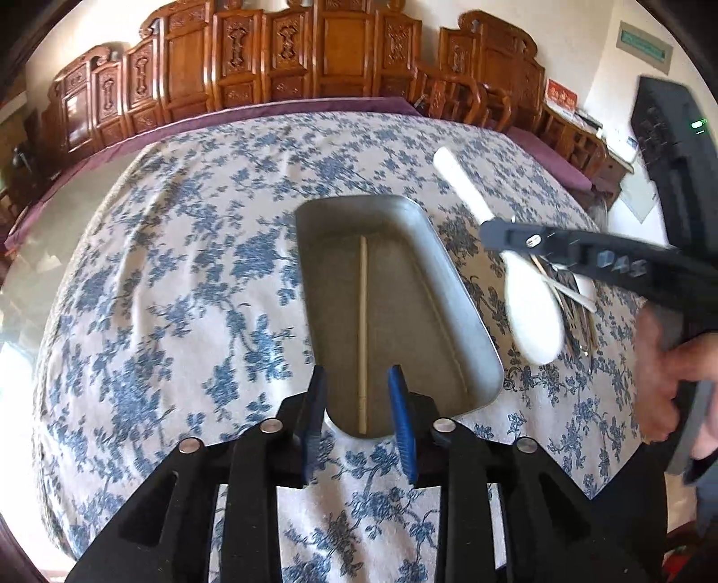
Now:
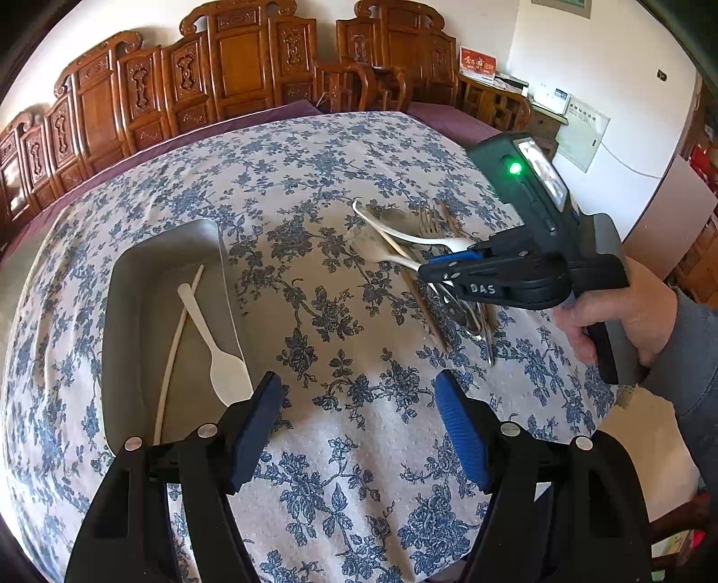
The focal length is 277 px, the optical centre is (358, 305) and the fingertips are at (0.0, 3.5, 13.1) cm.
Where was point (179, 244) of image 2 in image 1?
[361, 211]
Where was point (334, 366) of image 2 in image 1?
[511, 355]
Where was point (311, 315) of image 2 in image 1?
[490, 309]
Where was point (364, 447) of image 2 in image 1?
[530, 422]
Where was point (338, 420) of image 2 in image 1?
[515, 399]
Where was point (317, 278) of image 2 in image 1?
[488, 278]
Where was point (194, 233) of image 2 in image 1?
[386, 206]
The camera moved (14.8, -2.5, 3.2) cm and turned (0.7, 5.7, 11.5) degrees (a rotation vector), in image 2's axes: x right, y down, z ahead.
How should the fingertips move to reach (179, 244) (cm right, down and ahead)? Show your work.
In image 1: (361, 211)
Lens distortion: too large to triangulate
Depth by eye ≈ 23.8 cm
Right of the camera ≈ -18.6 cm
Down from the camera ≈ -6.3 cm
Offset = (right, down, depth) - fingertips = (-18.6, -6.3, 23.8) - (0.0, 3.5, 13.1) = (-18.6, -9.8, 10.7) cm
Between the fingers? no
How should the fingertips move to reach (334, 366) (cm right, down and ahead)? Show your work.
In image 1: (511, 355)
Lens distortion: too large to triangulate
Depth by eye ≈ 21.5 cm
Right of the camera ≈ -1.9 cm
Down from the camera ≈ 4.9 cm
Offset = (right, down, depth) - fingertips = (-1.9, 4.9, 21.5) - (0.0, 3.5, 13.1) = (-1.9, 1.4, 8.4) cm
Between the fingers? no
